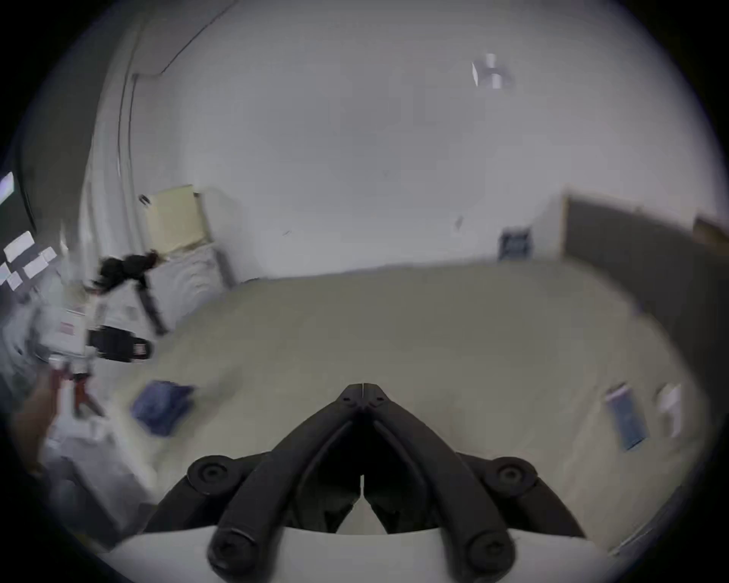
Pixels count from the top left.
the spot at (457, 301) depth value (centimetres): 77.6
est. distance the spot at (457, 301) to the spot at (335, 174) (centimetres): 86.7
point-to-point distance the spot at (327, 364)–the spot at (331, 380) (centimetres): 5.9
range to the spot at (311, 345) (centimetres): 61.9
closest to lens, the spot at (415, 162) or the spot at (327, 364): spot at (327, 364)
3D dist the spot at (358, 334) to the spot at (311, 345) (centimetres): 14.8
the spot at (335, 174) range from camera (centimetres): 102.4
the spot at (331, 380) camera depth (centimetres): 47.8
